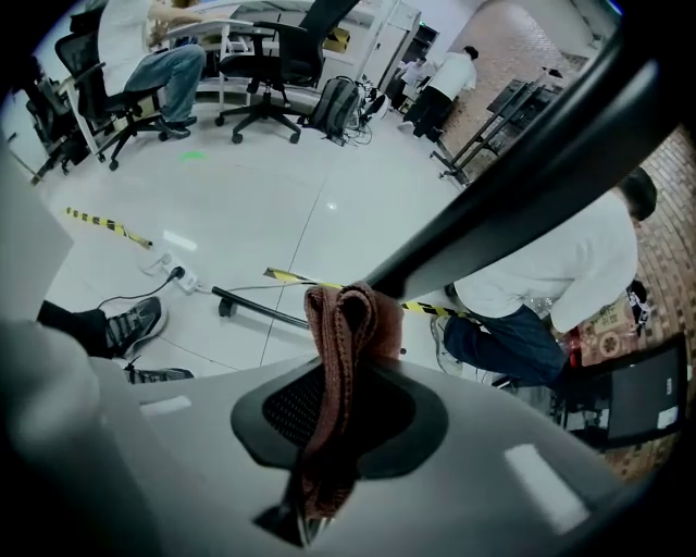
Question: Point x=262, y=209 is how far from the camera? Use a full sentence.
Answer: The z-distance from the camera to point x=262, y=209 is 57.1 centimetres.

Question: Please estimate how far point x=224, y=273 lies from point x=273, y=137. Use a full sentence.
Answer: Point x=224, y=273 and point x=273, y=137 are 88.8 centimetres apart.

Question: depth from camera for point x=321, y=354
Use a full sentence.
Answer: Relative to the camera, point x=321, y=354 sits at a depth of 9.4 centimetres.

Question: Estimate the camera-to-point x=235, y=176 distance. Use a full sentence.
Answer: In this image, the depth of point x=235, y=176 is roughly 58.9 centimetres.

